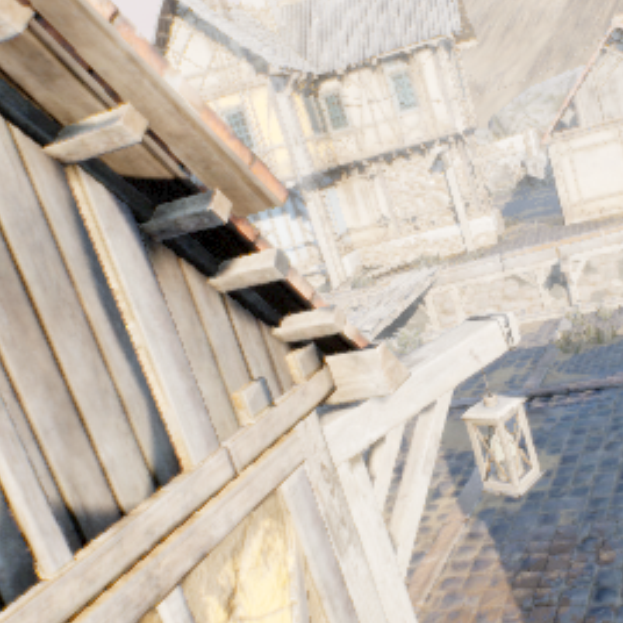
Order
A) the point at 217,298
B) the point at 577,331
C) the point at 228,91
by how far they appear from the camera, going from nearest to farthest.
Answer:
the point at 217,298 < the point at 577,331 < the point at 228,91

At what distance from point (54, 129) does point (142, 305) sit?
0.58 meters

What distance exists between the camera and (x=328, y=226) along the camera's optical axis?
25.5 metres

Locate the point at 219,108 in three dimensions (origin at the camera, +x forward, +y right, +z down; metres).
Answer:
(23.92, -2.52, -6.20)

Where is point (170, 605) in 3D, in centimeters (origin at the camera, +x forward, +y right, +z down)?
(238, -40, 89)

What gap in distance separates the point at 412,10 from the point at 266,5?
5.23 meters

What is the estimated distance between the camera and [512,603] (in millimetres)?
6206

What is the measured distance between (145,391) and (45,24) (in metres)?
1.09

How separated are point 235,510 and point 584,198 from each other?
78.7 ft

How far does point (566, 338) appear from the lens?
12306 millimetres

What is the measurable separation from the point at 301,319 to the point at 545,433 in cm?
703

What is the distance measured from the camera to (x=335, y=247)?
25.7m

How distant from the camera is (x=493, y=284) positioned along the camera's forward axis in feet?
73.7

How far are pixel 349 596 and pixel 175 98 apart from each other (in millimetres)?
2088

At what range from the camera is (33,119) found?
2.34 meters

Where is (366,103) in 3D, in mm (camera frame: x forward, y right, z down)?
(25427, 2037, -7038)

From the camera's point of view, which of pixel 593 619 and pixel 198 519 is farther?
pixel 593 619

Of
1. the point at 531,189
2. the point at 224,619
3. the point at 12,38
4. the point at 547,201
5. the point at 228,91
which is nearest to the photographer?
the point at 12,38

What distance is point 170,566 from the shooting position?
2.40 meters

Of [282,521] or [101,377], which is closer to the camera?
[101,377]

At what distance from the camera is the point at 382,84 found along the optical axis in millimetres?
25077

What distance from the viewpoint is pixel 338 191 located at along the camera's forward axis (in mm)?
27191

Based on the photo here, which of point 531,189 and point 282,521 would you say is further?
point 531,189
